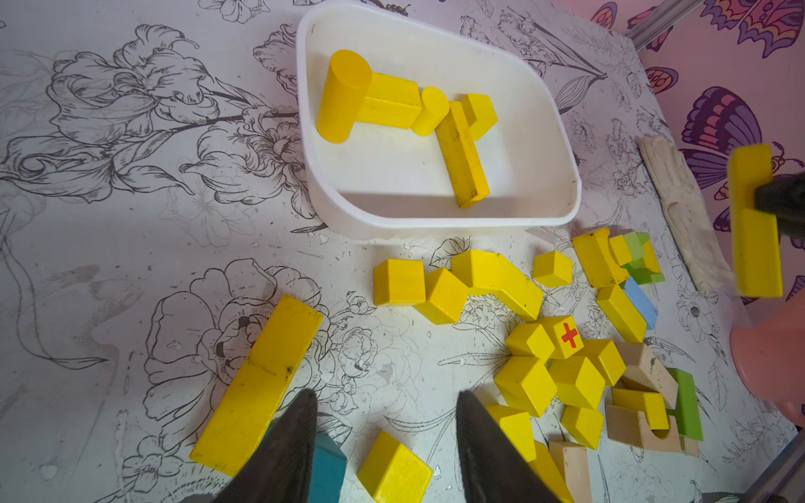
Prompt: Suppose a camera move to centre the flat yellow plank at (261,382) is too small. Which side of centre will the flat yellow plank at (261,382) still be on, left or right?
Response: left

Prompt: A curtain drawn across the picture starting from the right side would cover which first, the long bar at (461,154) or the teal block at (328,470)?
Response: the long bar

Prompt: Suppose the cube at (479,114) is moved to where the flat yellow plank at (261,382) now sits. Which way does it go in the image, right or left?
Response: left

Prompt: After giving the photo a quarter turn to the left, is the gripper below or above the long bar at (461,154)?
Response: below

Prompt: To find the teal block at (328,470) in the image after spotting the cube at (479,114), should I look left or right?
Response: left

